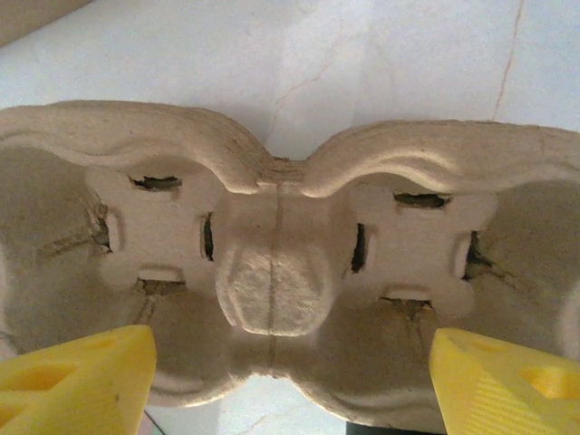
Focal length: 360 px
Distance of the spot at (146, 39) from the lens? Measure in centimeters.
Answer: 17.2 centimeters
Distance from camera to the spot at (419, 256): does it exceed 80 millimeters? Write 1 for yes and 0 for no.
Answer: 1
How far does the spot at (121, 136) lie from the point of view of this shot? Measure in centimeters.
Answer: 10.0 centimeters
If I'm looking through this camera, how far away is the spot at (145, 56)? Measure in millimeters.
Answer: 174 millimeters
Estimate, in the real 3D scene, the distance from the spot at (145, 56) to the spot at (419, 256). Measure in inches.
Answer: 6.3 inches
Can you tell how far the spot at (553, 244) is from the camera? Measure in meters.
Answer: 0.116 meters
